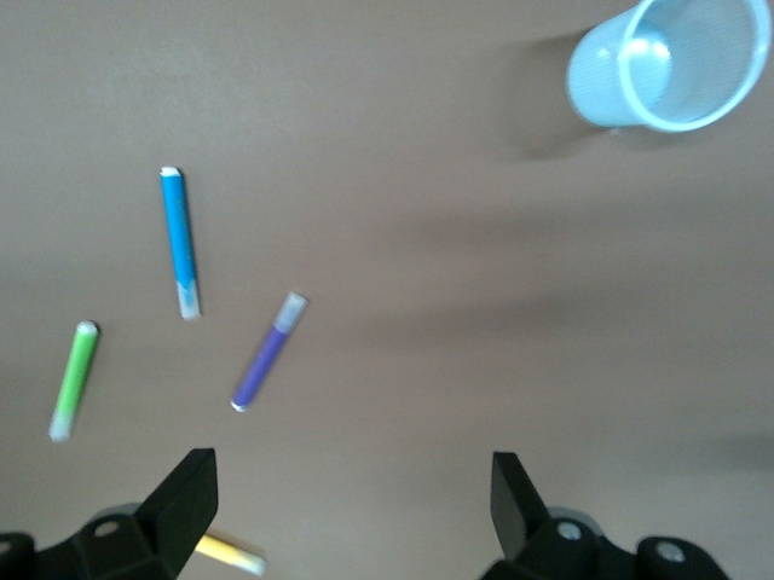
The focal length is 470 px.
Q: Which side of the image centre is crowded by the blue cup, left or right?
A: right
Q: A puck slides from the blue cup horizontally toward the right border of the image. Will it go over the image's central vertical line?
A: no
